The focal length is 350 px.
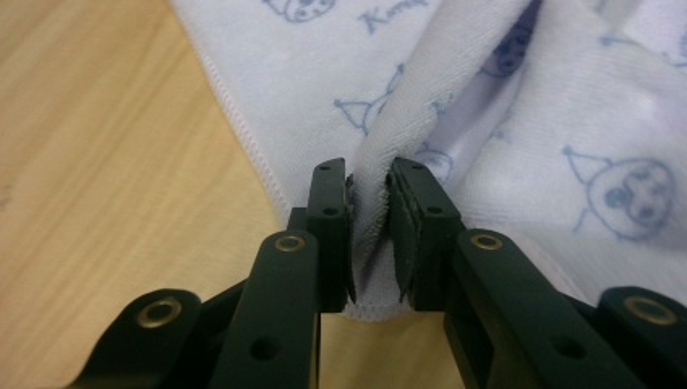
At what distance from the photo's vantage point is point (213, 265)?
119mm

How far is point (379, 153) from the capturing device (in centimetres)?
10.8

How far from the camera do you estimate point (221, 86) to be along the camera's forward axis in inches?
5.31

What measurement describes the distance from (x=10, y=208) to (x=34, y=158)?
0.022 meters

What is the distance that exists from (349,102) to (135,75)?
9.6cm

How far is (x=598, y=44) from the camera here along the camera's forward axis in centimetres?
10.4

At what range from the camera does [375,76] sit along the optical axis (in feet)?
0.405

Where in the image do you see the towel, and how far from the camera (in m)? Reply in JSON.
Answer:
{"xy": [567, 122], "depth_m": 0.102}

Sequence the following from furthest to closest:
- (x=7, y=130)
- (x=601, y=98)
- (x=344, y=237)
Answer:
(x=7, y=130)
(x=601, y=98)
(x=344, y=237)

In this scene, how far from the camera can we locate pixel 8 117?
0.153 metres

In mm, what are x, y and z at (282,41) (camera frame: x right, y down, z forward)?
(-24, -59, 136)

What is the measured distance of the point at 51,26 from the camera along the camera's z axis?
0.165 meters

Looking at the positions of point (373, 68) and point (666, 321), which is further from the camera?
point (373, 68)

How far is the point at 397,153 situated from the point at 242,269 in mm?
64

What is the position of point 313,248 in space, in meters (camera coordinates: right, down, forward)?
(-0.006, 0.011, 0.073)

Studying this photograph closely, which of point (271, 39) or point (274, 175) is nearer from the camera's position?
point (274, 175)

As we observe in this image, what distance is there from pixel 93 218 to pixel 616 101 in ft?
0.589

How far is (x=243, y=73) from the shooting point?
132 millimetres
